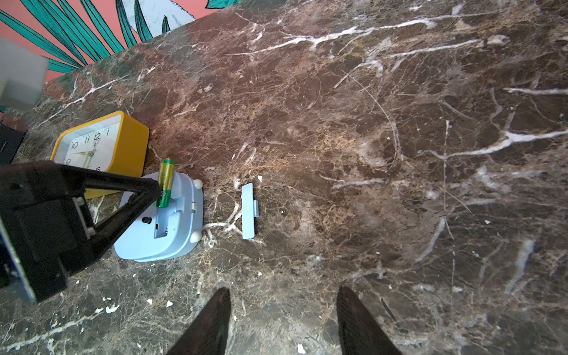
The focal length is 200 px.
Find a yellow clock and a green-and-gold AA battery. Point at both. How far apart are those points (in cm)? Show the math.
Yellow clock: at (105, 144), depth: about 30.0 cm
Green-and-gold AA battery: at (166, 165), depth: about 20.3 cm
Gap in the image plane: about 15.3 cm
Depth gap = 30.0 - 20.3 = 9.7 cm
Total distance = sqrt(gap in the image plane^2 + depth gap^2) = sqrt(15.3^2 + 9.7^2) = 18.1 cm
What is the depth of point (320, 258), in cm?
18.9
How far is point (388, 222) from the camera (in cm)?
18.2
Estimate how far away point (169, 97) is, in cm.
33.5
